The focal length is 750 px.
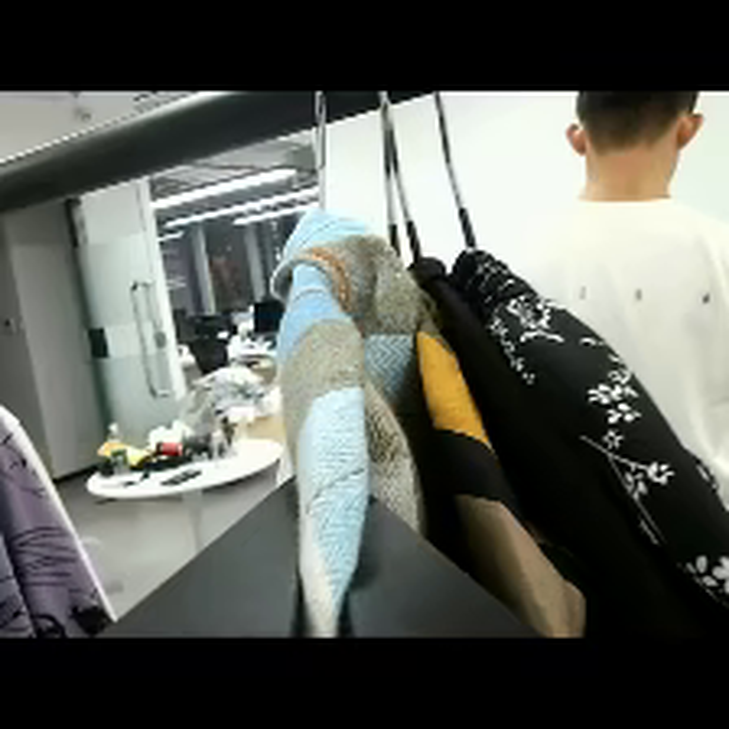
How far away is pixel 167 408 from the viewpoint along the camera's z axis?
15.188 ft

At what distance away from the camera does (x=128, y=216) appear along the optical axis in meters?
4.621

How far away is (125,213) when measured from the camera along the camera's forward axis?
4.621 m

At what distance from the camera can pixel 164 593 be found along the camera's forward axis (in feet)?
0.502

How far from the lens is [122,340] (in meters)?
4.648

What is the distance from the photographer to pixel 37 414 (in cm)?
443.5

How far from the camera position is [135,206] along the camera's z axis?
461.8 cm

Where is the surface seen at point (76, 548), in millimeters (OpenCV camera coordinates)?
(-248, 149, 772)

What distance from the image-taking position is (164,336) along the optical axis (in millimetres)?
4618

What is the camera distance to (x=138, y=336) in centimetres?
463.9
